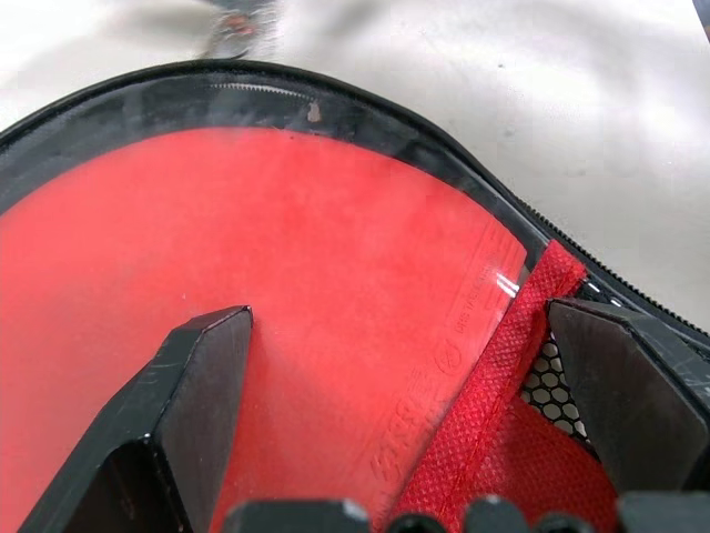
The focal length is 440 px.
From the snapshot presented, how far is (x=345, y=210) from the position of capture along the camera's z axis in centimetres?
12.2

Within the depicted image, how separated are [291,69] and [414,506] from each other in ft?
0.433

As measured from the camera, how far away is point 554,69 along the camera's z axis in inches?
7.20

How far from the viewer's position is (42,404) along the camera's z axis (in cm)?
9.7

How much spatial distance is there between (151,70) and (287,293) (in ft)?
0.314

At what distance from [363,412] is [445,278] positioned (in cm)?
3.9

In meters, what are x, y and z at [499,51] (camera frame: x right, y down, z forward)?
(0.063, -0.095, 0.189)

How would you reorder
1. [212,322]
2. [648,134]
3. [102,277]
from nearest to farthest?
[212,322]
[102,277]
[648,134]

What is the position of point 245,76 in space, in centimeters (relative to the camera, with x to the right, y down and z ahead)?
(-3.6, -6.4, 14.5)

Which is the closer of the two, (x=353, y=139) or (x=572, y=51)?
(x=353, y=139)

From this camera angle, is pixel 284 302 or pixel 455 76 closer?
pixel 284 302

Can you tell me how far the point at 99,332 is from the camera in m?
0.107

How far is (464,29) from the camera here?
7.72 inches

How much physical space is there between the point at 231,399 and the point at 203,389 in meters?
0.017

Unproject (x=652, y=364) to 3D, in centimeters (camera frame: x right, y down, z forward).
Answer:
(4.7, 1.5, 6.8)

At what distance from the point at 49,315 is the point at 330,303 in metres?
0.071

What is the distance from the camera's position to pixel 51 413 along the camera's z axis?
96 mm

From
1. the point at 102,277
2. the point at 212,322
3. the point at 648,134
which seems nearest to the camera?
the point at 212,322

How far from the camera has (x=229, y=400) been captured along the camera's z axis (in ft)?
0.287

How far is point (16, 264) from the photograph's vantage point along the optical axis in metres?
0.116

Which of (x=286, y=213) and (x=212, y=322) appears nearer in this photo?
(x=212, y=322)

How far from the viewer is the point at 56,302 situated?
11.1 centimetres

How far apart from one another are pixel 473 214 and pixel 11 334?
0.398ft
